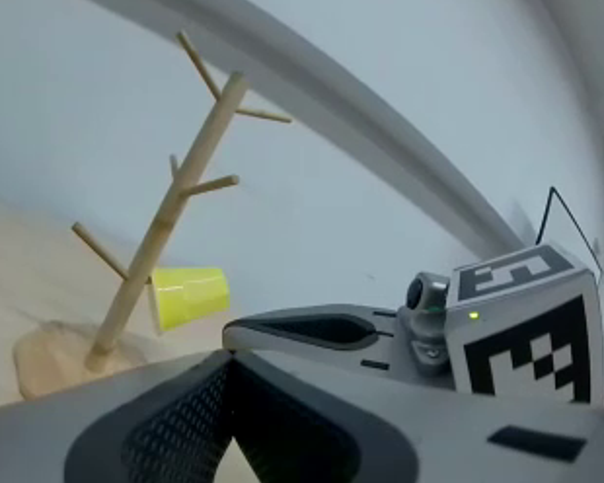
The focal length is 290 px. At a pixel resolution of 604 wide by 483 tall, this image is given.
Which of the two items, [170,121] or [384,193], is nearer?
[170,121]

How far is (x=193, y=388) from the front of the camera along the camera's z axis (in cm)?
8.0

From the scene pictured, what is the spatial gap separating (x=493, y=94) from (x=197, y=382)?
1538 mm

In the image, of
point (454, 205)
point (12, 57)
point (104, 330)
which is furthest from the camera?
point (454, 205)

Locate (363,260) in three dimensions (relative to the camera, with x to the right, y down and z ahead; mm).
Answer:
(233, 72, 1147)

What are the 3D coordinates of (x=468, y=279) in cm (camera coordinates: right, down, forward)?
(8.7, 2.1, 15.1)

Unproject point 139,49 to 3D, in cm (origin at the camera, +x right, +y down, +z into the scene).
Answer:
(-44.3, -54.4, 63.7)

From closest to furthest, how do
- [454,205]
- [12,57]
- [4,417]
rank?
[4,417]
[12,57]
[454,205]

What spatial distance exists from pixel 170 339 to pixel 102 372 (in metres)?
0.17

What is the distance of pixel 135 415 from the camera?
0.198 feet

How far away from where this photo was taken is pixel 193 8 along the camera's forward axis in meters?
0.67

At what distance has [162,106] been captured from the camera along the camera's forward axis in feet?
2.33

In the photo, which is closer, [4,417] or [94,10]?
[4,417]

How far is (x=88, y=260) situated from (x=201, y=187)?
1.398 ft

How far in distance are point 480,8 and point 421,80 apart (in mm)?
662

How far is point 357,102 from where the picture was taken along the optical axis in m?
0.93

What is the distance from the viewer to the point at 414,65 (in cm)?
89.9

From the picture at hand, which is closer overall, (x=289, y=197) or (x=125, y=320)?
(x=125, y=320)

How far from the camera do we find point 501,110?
3.886ft

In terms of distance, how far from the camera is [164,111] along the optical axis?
28.18 inches

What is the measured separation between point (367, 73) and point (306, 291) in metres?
0.74

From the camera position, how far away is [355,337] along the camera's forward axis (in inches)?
7.75

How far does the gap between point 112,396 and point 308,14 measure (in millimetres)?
928
